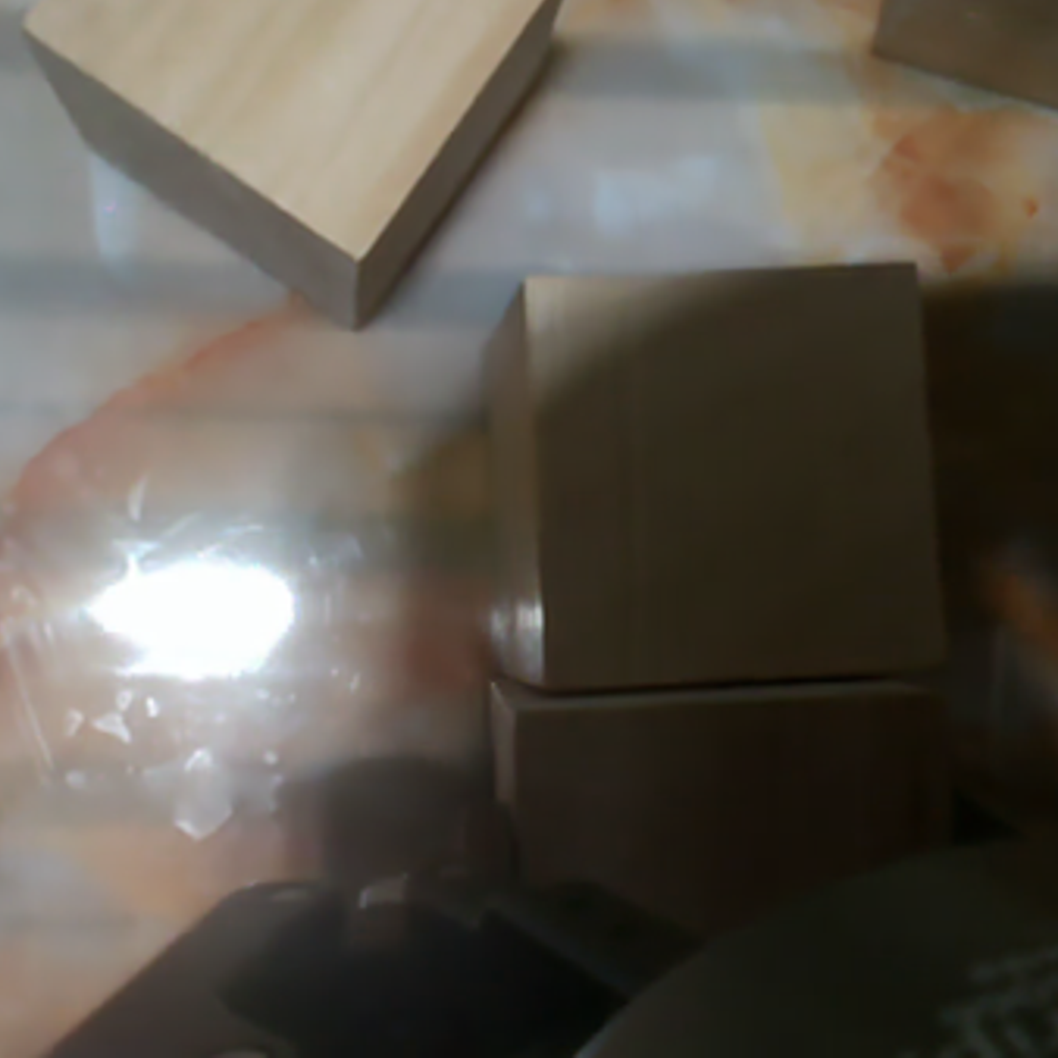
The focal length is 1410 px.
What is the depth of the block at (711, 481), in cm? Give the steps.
Actual size ≈ 5.9 cm
Endpoints: (703, 273), (720, 679)
Size in pixels = sqrt((720 - 703)^2 + (679 - 273)^2) = 406 px
Depth = focal length * actual size / size in pixels = 1410 * 5.9 / 406 = 20.5 cm
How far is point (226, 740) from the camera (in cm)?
25.3
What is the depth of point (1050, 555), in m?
0.269
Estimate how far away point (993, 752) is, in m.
0.265
